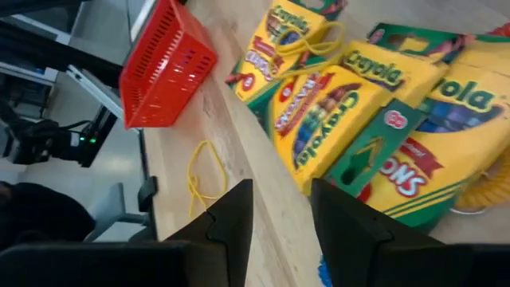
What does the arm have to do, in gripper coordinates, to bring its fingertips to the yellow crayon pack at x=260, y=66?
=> 0.7 centimetres left, 4.0 centimetres up, 15.0 centimetres forward.
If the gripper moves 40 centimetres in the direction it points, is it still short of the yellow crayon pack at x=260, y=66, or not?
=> No.
